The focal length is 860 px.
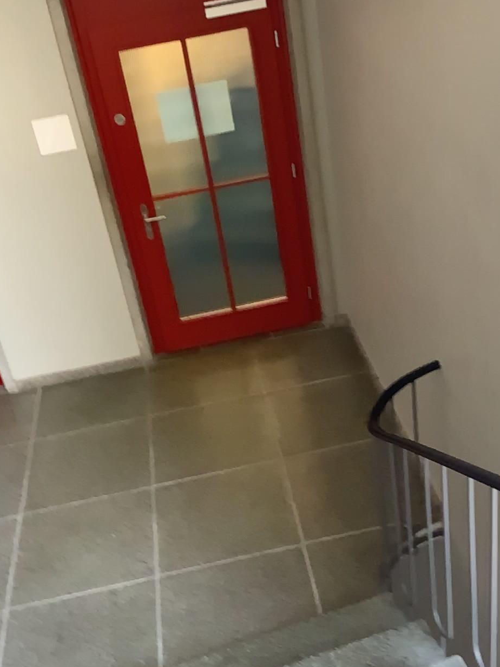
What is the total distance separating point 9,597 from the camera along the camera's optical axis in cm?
412

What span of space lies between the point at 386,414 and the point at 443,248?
1.37 metres

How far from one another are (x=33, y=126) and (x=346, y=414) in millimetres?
2438

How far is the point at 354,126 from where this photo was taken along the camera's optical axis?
446 cm

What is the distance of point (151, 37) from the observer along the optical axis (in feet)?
16.2

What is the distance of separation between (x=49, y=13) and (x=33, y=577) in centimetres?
296

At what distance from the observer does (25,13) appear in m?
4.70

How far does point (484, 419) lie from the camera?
313 centimetres

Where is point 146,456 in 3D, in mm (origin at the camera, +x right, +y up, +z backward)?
(-595, -709, -4976)

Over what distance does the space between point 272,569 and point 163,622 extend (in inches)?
22.5

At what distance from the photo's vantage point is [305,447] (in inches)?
188

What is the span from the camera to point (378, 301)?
4533mm

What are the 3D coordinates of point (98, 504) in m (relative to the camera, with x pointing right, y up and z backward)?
(-0.82, -0.93, -4.65)

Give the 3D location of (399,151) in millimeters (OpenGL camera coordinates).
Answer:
(623, 761, -3626)

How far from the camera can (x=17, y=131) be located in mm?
5006

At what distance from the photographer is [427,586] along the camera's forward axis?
3455 millimetres
